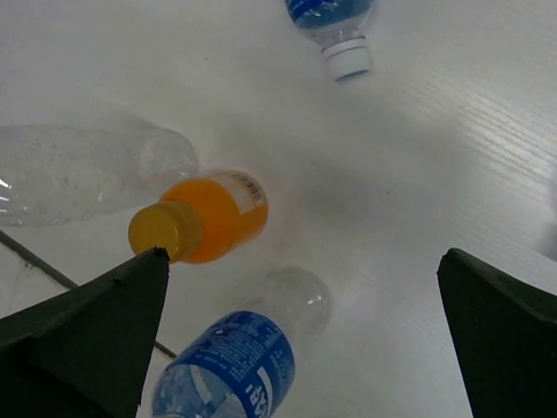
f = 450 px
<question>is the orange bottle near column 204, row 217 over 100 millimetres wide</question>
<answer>no</answer>
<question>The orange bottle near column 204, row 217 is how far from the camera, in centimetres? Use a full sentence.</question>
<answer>The range from the camera to the orange bottle near column 204, row 217 is 30.1 centimetres.</answer>
